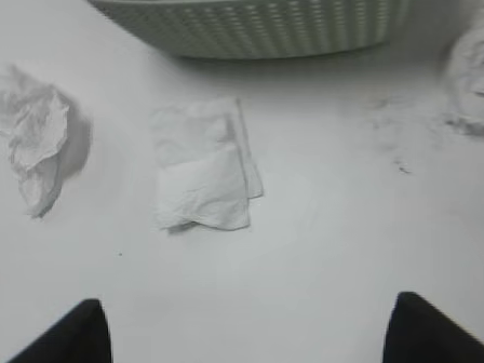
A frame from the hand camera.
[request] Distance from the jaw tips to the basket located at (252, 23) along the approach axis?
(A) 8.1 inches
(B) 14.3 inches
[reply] (A)
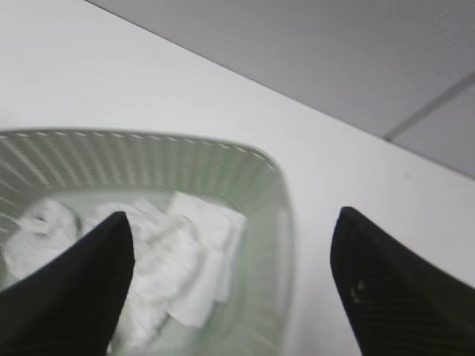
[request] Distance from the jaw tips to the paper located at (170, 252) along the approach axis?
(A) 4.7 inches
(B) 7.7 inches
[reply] (A)
